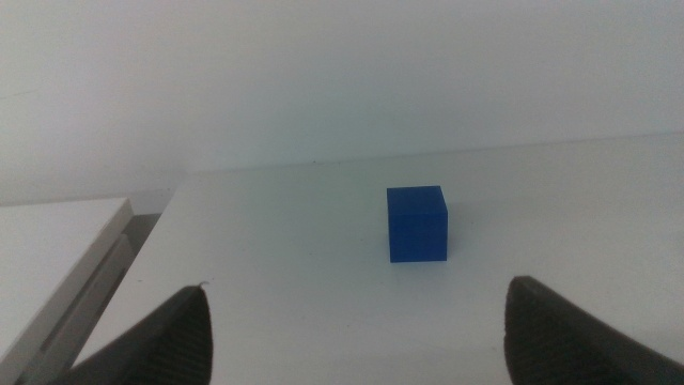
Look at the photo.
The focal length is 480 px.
Question: At what distance from the camera does pixel (139, 260) appear, in centimeters? Number only.
Answer: 47.5

Question: Quick check: how far is pixel (260, 196) from pixel (296, 256), in centimeters? Number only.
Answer: 14.2

Question: Depth to pixel (260, 196), please. (Unit: centimeters) Number only.
Answer: 57.4

Question: At what distance from the camera does pixel (296, 256) appear, in centimeters? Number only.
Answer: 45.6

